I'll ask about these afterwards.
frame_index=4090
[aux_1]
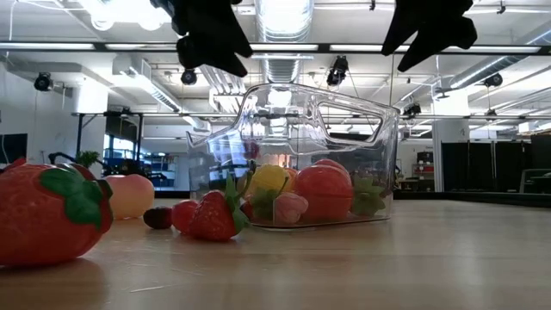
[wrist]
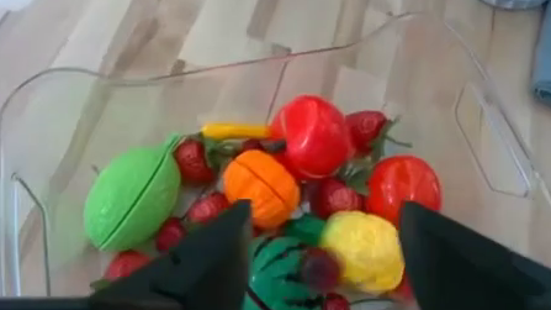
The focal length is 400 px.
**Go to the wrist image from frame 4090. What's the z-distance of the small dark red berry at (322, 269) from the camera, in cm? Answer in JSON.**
{"answer_cm": 22.4}

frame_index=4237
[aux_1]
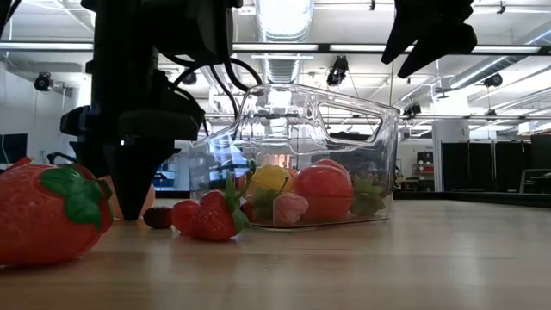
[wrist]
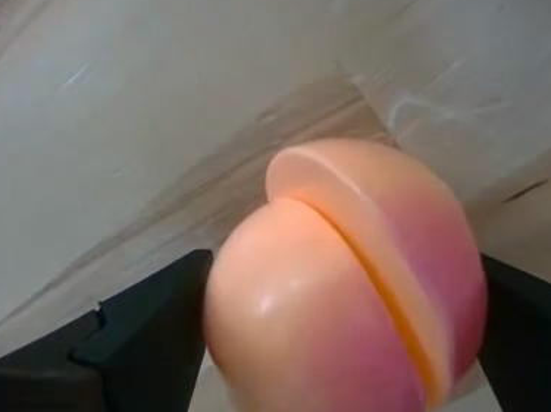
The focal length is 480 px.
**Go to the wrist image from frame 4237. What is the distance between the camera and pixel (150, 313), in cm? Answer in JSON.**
{"answer_cm": 7.5}

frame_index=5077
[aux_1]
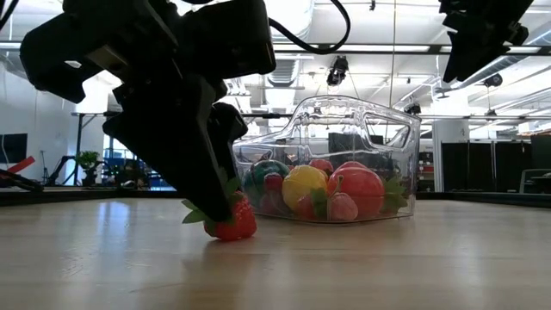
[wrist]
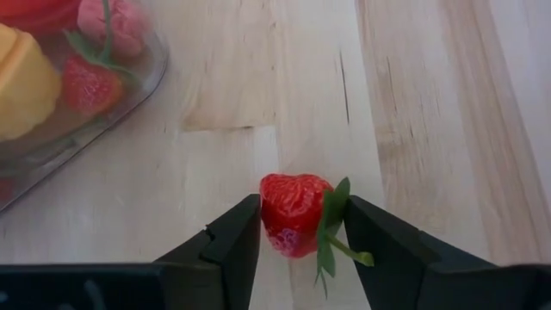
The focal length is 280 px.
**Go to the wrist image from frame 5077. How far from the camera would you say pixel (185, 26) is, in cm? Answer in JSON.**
{"answer_cm": 13.5}

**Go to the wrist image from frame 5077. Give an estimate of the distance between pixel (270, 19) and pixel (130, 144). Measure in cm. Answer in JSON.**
{"answer_cm": 8.9}

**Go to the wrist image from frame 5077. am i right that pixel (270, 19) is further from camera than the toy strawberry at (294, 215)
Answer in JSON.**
{"answer": true}

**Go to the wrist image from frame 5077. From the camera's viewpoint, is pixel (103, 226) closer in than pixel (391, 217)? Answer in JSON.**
{"answer": false}

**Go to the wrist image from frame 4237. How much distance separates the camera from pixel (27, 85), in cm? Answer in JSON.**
{"answer_cm": 11.2}

